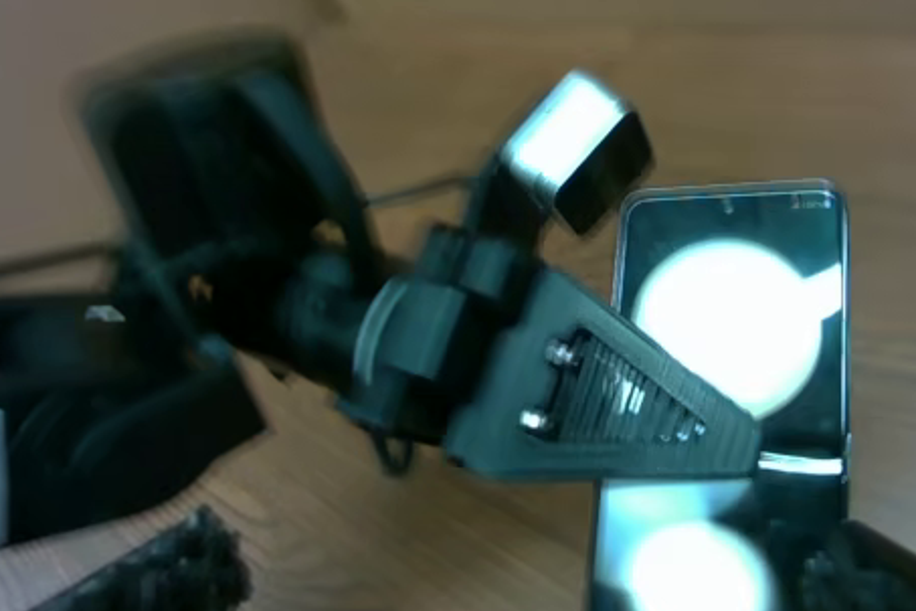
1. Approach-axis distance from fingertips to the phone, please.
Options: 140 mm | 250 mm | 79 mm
140 mm
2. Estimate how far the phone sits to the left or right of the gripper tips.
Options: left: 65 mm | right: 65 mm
right: 65 mm
